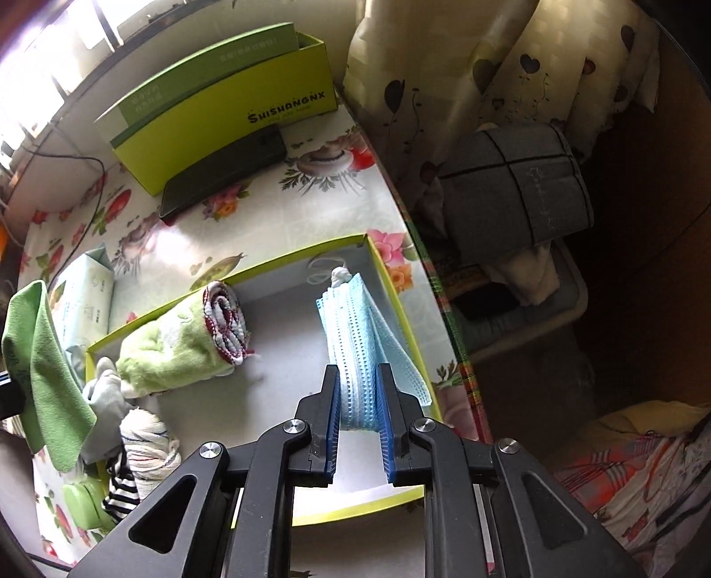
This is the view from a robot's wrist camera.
Depth of the point at column 168, row 249 from the viewer?
1: 12.0 cm 2: 6.2 cm 3: 23.1 cm
3: 23.1 cm

How far is it from the point at column 196, row 126 over to the point at column 367, row 247?
1: 13.4 cm 2: 25.8 cm
2: 25.8 cm

What's the distance to the point at column 472, row 393 from the camera position?
1: 22.2 cm 2: 15.5 cm 3: 31.8 cm
2: 15.5 cm

For the point at column 196, row 126 and the point at column 401, row 250, whose distance to the camera is larger?
1: the point at column 401, row 250 2: the point at column 196, row 126
2: the point at column 196, row 126

What depth does the camera see the point at column 367, row 247 at?
1: 10.1 cm 2: 17.1 cm 3: 48.6 cm 4: 28.8 cm
2: 17.1 cm

Does the point at column 335, row 494 lie beyond 7.7 cm of the camera?
1: No 2: Yes
2: Yes

How far away does the point at column 397, row 97 sit from the point where this was shot?
1: 26.3 cm 2: 44.0 cm
1: 26.3 cm

